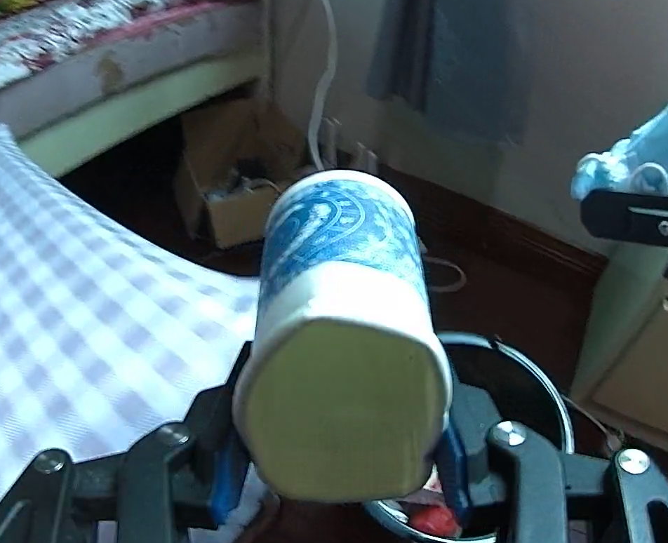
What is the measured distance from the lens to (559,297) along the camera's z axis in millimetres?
841

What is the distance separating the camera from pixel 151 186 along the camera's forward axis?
1.057 metres

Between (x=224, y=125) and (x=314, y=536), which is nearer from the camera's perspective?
(x=314, y=536)

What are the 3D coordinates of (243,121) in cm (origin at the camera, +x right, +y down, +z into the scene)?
(-23.1, -37.5, 102.1)

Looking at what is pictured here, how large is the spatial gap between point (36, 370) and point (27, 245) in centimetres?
11.9

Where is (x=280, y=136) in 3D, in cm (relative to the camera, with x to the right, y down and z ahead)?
(-12.5, -31.1, 95.6)

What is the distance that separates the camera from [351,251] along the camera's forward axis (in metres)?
0.095

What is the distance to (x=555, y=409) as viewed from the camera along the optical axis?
0.395 metres

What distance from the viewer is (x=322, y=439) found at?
8.4 cm

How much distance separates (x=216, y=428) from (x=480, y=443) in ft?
0.174

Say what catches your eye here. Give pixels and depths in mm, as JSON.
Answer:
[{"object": "bed", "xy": [24, 47], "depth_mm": 484}, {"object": "crumpled pale-blue mask", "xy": [648, 159], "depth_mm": 128}, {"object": "blue-and-white paper cup", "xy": [346, 327], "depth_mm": 76}, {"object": "black bin", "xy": [536, 384], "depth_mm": 421}]

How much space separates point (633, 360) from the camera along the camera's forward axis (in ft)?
1.654

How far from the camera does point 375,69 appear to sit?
698mm

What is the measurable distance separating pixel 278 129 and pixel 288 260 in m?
0.928

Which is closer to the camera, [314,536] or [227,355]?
[227,355]

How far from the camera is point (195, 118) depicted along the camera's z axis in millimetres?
947

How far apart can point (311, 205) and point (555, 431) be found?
1.334ft

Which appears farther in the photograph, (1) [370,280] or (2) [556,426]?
(2) [556,426]
